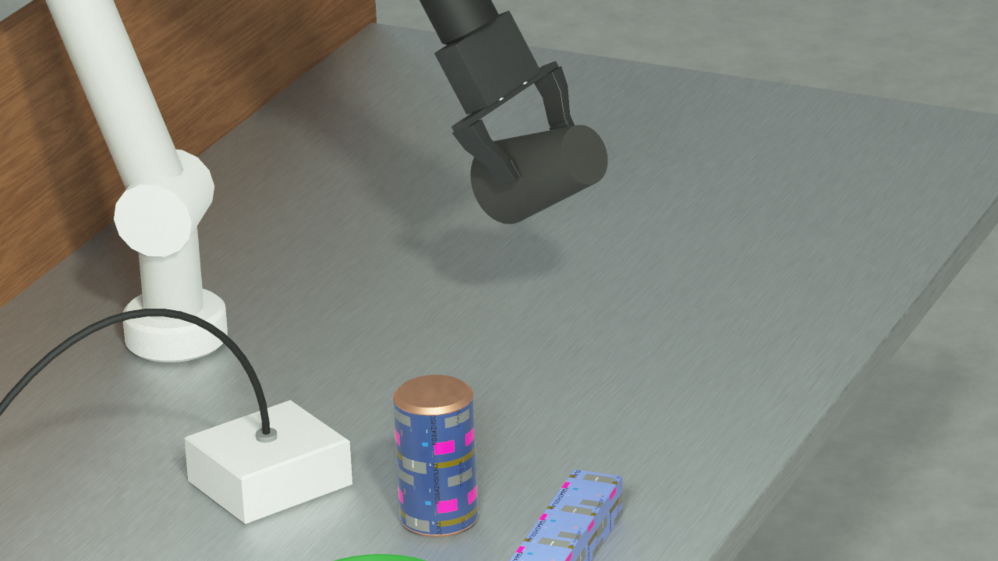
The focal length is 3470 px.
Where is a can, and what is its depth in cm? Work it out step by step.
Position in the image: (436, 455)
Opposite edges: (431, 374), (441, 536)
Span in the image = √((441 − 431)² + (536 − 374)²) = 162 px
True span ≈ 13.4 cm
Depth = focal length × true span ÷ span in the image = 3470 × 13.4 ÷ 162 = 287.0 cm
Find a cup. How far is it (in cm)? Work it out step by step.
Position in the image: (540, 172)
Opposite edges: (476, 196), (598, 135)
Span in the image = √((598 − 476)² + (196 − 135)²) = 136 px
True span ≈ 12.6 cm
Depth = focal length × true span ÷ span in the image = 3470 × 12.6 ÷ 136 = 321.5 cm
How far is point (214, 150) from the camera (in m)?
3.606
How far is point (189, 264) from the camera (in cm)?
316.3
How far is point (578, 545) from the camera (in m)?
2.795
